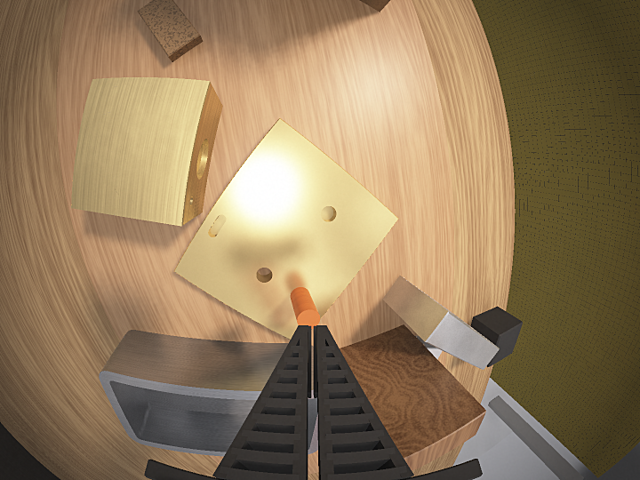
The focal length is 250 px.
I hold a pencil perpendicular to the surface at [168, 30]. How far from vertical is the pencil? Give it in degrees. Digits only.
0
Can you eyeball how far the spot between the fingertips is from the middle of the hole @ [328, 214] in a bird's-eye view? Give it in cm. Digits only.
4
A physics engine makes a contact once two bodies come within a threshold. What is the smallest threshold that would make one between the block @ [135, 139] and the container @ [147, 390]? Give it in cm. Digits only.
9
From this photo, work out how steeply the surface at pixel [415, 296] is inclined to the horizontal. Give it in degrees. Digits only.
90
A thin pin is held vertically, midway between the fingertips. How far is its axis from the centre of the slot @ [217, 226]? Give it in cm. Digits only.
6
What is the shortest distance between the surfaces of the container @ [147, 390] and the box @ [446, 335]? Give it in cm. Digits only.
7
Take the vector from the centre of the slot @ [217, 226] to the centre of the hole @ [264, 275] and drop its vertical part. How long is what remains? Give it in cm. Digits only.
4
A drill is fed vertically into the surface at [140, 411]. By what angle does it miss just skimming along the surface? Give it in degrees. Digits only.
1
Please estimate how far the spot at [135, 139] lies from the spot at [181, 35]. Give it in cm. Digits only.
8
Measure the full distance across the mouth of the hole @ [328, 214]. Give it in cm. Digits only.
1
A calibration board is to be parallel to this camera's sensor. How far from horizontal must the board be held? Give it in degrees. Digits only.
19
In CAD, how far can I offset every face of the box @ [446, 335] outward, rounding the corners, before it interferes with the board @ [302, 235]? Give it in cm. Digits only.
4
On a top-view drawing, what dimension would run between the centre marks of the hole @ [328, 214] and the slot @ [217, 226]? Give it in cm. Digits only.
7
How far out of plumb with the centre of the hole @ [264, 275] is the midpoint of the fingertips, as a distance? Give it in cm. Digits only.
2
